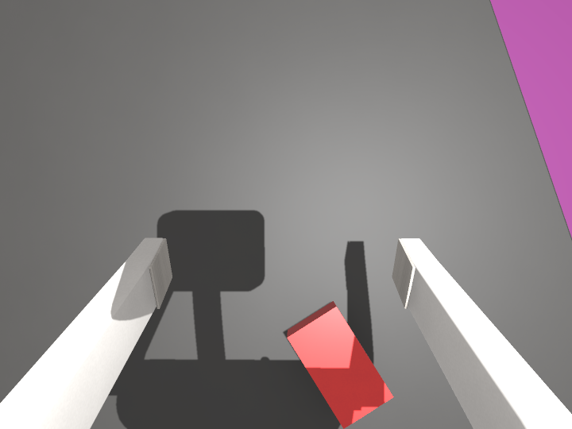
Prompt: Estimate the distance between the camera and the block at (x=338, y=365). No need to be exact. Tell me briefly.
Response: The depth is 9 in.

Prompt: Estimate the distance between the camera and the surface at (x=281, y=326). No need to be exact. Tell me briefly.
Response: The depth is 10 in.

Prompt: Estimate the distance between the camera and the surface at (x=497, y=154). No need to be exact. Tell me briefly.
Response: The depth is 10 in.

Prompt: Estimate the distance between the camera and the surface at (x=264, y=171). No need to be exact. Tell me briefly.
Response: The depth is 10 in.

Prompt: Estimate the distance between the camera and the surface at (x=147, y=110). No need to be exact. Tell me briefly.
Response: The depth is 10 in.

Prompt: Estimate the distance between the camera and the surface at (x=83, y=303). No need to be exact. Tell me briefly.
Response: The depth is 10 in.

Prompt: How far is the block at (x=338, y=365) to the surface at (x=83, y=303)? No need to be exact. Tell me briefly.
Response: Best guess: 6 in.

